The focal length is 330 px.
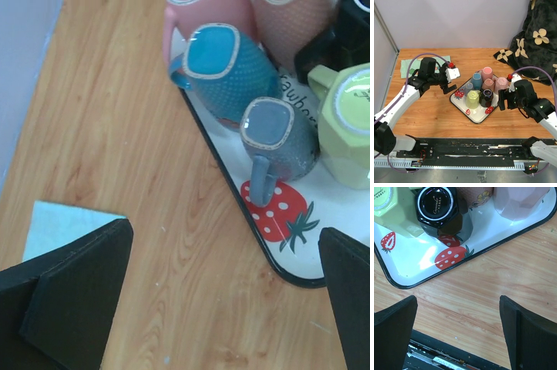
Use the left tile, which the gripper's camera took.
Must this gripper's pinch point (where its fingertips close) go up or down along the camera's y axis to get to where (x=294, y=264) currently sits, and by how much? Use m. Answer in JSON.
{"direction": "down", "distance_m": 0.058}

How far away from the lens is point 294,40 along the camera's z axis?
287mm

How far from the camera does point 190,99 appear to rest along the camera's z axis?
0.389 metres

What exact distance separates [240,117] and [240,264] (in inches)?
5.98

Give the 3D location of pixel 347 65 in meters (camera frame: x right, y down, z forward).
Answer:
(0.135, -0.100, 0.264)

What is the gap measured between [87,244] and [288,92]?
29.9cm

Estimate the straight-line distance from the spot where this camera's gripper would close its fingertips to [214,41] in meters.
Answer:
0.191

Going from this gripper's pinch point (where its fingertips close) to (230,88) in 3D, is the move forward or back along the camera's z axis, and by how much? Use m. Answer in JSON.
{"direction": "forward", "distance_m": 0.134}

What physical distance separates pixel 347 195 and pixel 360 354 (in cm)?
23.7

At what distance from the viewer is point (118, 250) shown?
5.39 inches

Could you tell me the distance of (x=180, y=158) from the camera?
0.402 meters

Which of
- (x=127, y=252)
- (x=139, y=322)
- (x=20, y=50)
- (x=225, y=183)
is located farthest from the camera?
(x=20, y=50)

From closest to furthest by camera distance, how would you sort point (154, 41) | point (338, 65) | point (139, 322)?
point (338, 65)
point (139, 322)
point (154, 41)

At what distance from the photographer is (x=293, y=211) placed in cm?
32.6

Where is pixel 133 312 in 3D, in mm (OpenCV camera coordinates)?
(-60, 150, 401)

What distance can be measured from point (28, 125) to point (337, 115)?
0.469m

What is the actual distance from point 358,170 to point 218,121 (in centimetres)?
15.5

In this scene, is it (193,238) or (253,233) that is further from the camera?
(193,238)

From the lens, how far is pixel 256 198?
298 millimetres

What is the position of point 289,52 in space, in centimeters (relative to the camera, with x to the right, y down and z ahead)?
(9.8, -12.4, 30.4)

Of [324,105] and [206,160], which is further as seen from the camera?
[206,160]

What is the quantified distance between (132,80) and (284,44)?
0.736 ft

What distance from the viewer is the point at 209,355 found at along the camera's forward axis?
0.350m

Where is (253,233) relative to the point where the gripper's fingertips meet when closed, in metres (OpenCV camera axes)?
(0.052, 0.029, 0.182)

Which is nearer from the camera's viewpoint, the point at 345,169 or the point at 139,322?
the point at 345,169

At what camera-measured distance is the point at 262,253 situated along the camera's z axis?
0.338 metres

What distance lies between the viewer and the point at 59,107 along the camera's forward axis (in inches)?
20.18
